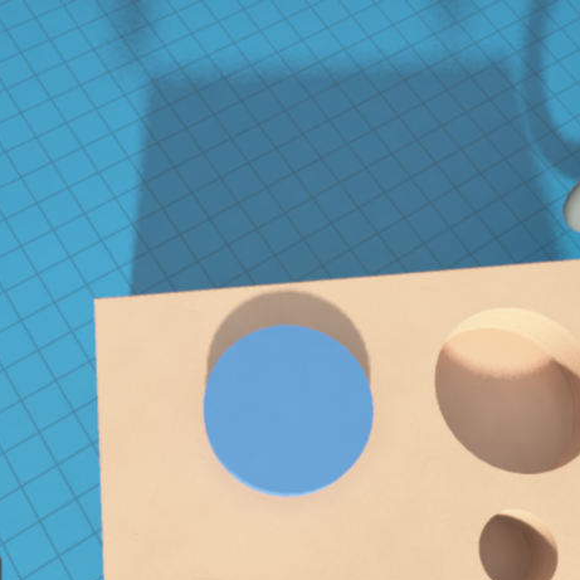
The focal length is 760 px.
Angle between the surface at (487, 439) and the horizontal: 0°
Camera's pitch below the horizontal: 68°
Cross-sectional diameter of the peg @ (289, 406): 5 centimeters
